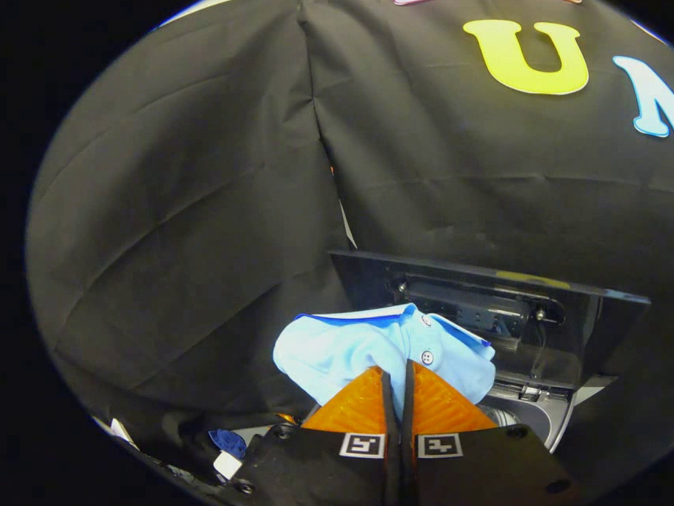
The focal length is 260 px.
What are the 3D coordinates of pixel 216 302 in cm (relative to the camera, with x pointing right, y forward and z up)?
(-36.9, 70.0, -15.8)

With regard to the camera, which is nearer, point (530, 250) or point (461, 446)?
point (461, 446)

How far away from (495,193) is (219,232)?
30.12 inches

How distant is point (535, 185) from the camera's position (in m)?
0.509

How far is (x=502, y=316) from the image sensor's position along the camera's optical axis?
0.208m

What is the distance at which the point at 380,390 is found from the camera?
10.2 centimetres

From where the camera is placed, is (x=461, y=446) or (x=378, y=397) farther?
(x=378, y=397)

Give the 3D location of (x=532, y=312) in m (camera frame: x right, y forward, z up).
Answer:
(0.186, 0.192, -0.067)

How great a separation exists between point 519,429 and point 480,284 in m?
0.191

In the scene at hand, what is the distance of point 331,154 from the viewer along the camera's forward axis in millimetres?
726

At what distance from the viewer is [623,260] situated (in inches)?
15.31

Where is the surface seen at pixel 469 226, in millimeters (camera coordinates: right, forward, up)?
(383, 683, 95)

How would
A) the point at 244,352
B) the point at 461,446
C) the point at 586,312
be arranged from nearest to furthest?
the point at 461,446
the point at 586,312
the point at 244,352

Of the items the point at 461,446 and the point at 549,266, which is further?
the point at 549,266

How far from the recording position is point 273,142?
0.655 meters

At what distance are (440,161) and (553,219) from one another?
37.3 cm

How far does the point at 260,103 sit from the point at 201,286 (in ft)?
1.977

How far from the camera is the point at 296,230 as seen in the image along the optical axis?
75.3 centimetres

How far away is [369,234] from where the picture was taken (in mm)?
851

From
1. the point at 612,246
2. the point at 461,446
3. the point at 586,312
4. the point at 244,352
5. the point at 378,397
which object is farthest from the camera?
the point at 244,352

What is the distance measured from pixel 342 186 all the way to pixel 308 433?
2.543 ft

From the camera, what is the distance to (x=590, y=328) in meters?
0.154

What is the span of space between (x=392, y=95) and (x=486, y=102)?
256 mm
